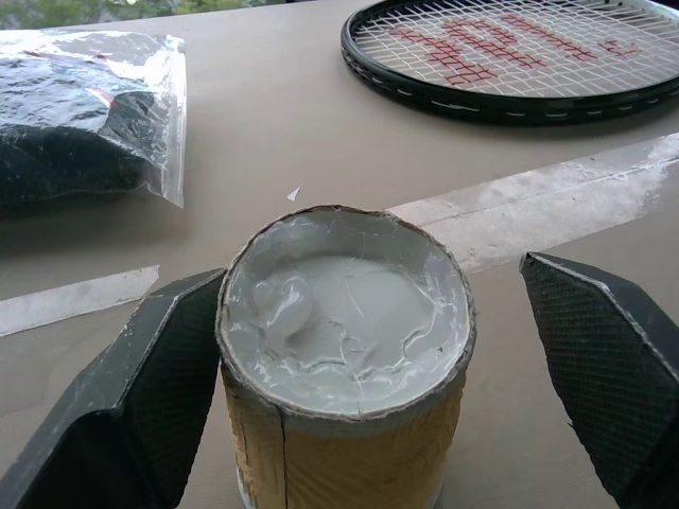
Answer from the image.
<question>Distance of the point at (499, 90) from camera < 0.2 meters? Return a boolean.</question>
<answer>false</answer>
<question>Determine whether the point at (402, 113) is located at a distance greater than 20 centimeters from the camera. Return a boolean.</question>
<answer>true</answer>
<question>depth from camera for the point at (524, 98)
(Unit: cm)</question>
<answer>About 28.6 centimeters from the camera.</answer>
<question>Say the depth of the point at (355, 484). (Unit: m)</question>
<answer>Its depth is about 0.080 meters.</answer>
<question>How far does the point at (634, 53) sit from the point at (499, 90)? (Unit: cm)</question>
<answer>About 15.3 centimeters, straight-line.</answer>
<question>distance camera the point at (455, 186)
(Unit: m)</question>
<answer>I'd estimate 0.249 meters.</answer>
